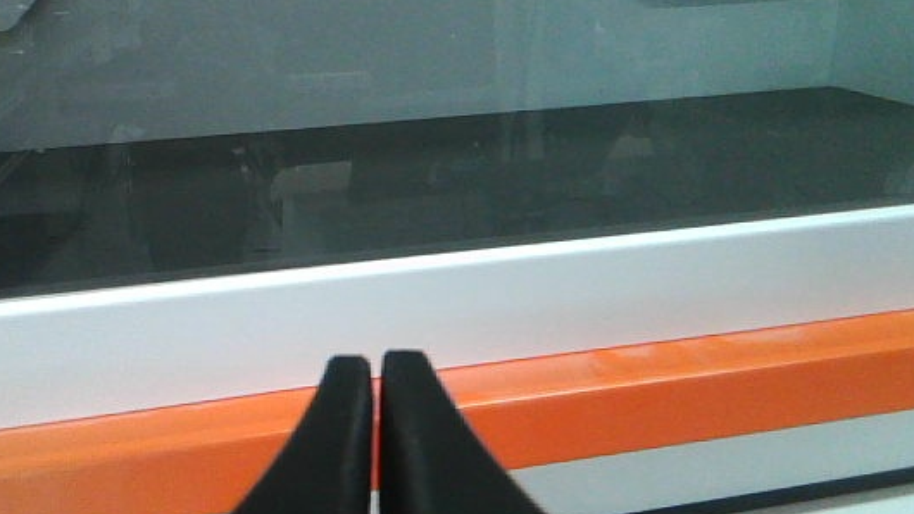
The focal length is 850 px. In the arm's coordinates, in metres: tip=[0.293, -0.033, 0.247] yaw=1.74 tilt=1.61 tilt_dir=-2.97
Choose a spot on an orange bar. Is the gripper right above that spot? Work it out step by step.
Orange bar: pixel (43, 483)
Going straight down, the gripper lands: below the picture
Gap right in the picture ≈ -0.092 m
Gap up in the picture ≈ 0.088 m
Picture right, in the arm's axes = (cos(yaw), sin(yaw)) = (cos(1.74), sin(1.74)) = (-0.168, 0.986)
Picture up, in the arm's axes = (-sin(yaw), cos(yaw)) = (-0.986, -0.168)
Move = gap right · picture right + gap up · picture up = -0.092 · (-0.168, 0.986) + 0.088 · (-0.986, -0.168) = (-0.071, -0.105) m
Target = tip + move = (0.293, -0.033) + (-0.071, -0.105) = (0.222, -0.138) m
Distance to move = √((-0.071)² + (-0.105)²) = 0.127 m
Lined up (within 0.02 m)? 0.127 ≥ 0.02, so no
